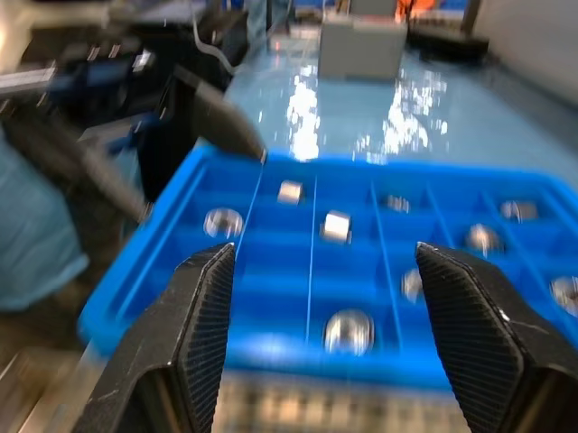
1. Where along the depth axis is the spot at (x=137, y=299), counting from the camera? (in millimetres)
223 millimetres
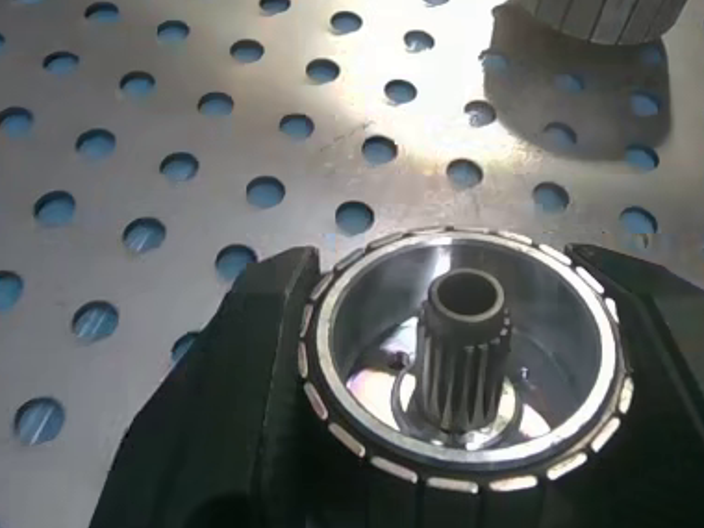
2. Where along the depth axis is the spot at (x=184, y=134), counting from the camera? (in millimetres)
125 millimetres
